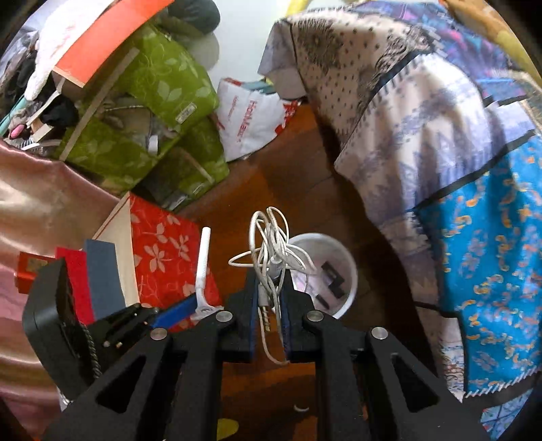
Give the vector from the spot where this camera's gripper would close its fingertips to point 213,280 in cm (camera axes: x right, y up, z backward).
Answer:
(-17.9, -15.5, -55.7)

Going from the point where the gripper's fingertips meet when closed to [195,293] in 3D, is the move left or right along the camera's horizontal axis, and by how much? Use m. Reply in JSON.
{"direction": "left", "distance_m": 0.068}

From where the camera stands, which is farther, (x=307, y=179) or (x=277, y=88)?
(x=307, y=179)

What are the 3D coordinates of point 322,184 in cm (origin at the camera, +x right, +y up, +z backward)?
(18.7, 13.0, -64.7)

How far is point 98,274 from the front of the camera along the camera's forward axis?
0.38 meters

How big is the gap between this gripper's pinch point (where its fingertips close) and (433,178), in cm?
16.7

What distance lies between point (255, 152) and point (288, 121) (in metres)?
0.19

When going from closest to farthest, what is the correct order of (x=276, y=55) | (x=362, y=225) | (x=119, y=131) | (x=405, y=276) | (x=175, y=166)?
(x=276, y=55) → (x=119, y=131) → (x=405, y=276) → (x=362, y=225) → (x=175, y=166)

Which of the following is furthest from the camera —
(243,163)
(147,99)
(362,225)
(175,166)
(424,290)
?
(243,163)

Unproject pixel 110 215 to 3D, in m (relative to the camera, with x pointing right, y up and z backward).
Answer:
(-0.492, 0.028, -0.535)

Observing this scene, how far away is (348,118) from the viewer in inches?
8.88

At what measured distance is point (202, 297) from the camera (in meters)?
0.19

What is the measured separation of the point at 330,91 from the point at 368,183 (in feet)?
0.50

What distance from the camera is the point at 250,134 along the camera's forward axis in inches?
28.70

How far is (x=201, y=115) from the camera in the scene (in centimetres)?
45.8

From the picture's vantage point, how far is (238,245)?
2.311 feet

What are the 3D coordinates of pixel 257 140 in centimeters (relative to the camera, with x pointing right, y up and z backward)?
(-3.0, 32.3, -75.5)

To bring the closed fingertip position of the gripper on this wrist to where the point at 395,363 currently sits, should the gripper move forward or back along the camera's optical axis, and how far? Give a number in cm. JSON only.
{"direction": "back", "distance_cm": 8.0}

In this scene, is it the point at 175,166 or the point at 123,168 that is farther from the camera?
the point at 175,166

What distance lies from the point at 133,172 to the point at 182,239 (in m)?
0.27

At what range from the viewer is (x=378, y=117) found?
0.16 m

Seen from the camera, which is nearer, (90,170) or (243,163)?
(90,170)

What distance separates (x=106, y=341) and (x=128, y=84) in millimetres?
478

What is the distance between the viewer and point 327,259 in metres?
0.53

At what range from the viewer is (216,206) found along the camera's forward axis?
794 mm

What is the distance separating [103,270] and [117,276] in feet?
0.14

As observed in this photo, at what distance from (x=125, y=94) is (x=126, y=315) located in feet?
1.53
